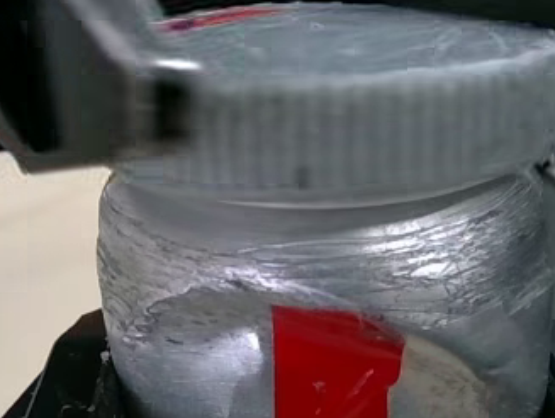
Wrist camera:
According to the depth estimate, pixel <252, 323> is 2 inches from the camera.
